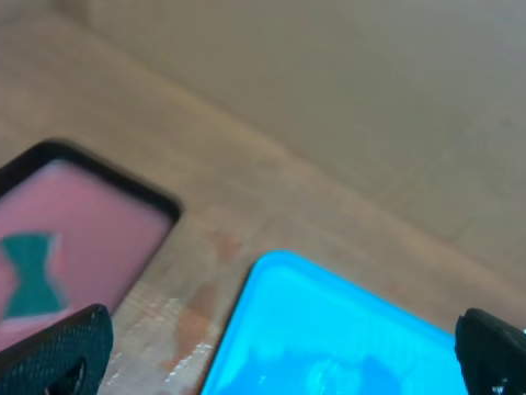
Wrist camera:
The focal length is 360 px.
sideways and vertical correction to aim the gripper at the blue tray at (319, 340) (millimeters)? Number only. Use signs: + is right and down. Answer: 43, 280
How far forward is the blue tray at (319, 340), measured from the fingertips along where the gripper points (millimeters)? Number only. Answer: 248
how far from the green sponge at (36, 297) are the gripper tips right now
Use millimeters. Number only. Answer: 346
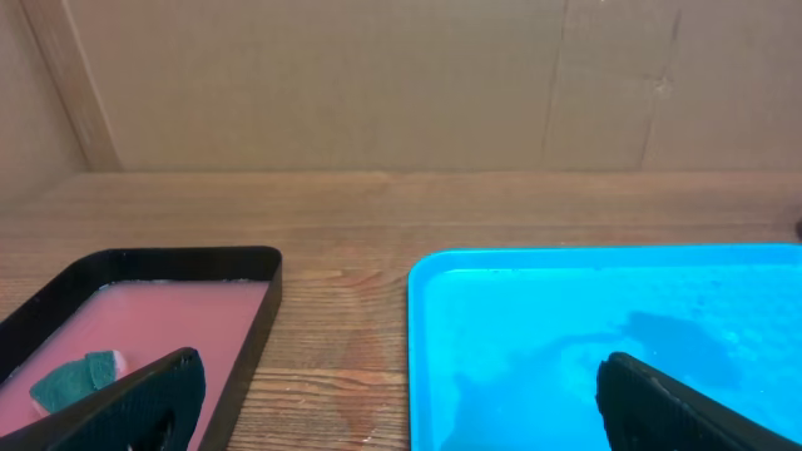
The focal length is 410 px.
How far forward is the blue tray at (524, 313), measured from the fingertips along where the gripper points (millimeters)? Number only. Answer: 204
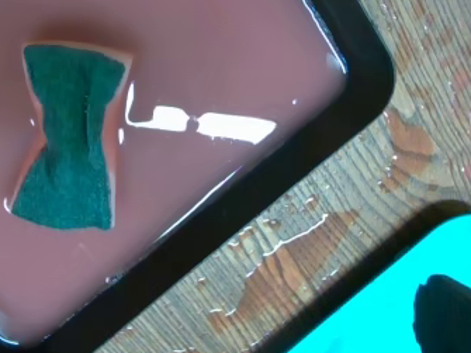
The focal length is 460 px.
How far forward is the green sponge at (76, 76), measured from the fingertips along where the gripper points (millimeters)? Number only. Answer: 130
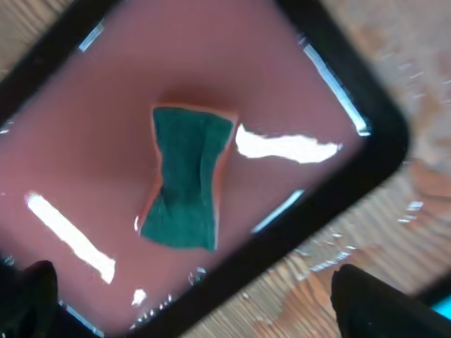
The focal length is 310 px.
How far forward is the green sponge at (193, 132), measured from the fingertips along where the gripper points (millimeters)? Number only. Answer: 99
